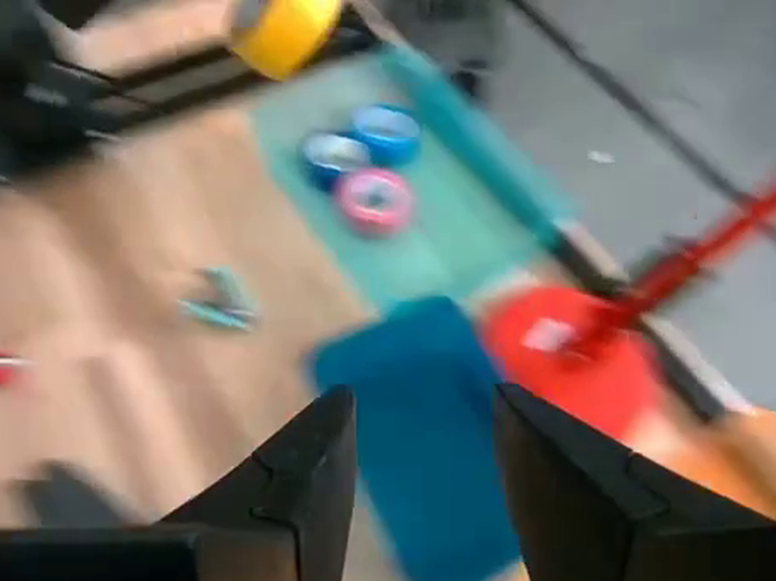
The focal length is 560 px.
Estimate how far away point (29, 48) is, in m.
0.45
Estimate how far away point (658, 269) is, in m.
0.35
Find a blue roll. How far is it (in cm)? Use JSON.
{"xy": [386, 125], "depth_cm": 56.3}
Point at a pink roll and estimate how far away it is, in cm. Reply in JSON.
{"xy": [374, 196], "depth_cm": 52.6}
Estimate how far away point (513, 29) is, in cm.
208.8
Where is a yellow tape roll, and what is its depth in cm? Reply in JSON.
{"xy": [278, 41], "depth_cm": 25.0}
